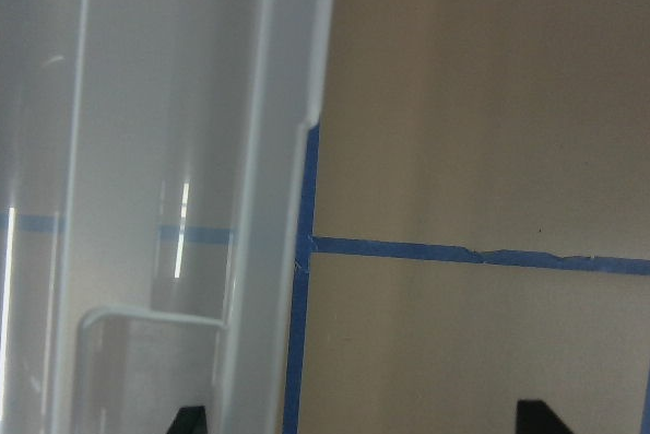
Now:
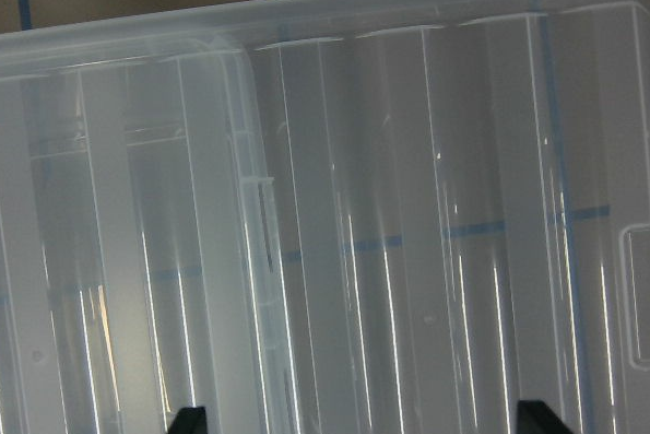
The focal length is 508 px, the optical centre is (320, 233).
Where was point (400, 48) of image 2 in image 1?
out of view
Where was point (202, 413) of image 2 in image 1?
on the gripper
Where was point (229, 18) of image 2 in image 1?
out of view
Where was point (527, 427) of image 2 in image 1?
on the gripper
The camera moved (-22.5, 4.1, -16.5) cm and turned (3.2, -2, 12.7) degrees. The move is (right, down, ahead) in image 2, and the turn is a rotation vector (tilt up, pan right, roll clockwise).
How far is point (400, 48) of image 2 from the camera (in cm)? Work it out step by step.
Match in image 1: out of view, so can't triangulate
Depth ≈ 30.8 cm
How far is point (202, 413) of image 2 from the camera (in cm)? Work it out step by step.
Match in image 1: it moves with the camera, so can't triangulate
Depth ≈ 14.3 cm
